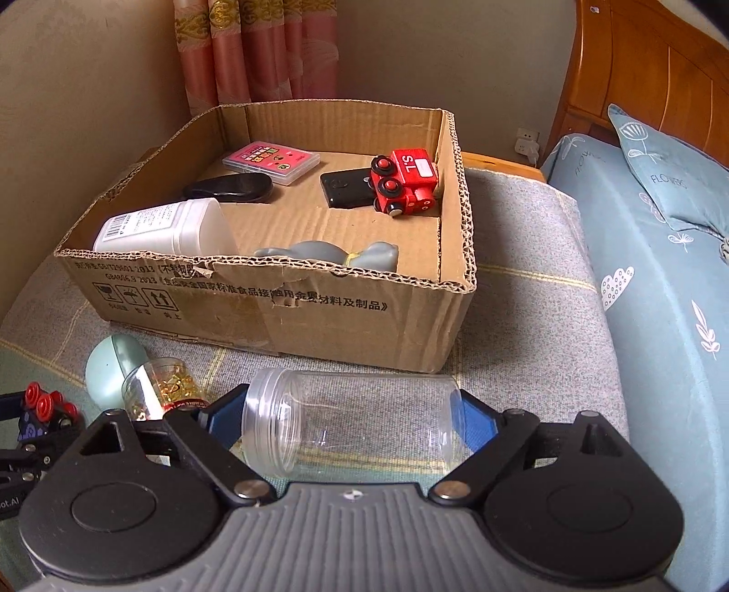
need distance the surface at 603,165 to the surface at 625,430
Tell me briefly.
approx 0.805 m
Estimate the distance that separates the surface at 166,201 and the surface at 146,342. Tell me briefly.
Close to 0.139 m.
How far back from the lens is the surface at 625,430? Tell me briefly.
Maybe 0.165 m.
